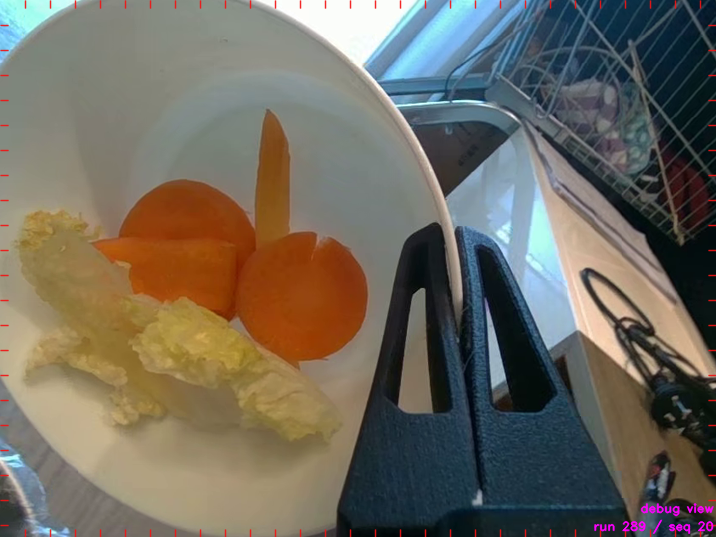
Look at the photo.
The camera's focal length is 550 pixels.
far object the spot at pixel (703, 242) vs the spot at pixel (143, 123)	the spot at pixel (703, 242)
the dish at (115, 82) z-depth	5.6 in
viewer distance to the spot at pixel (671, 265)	38.7 in
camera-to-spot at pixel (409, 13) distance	54.8 in
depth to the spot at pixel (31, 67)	5.0 in
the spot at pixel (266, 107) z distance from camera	5.8 in
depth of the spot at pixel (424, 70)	54.5 in
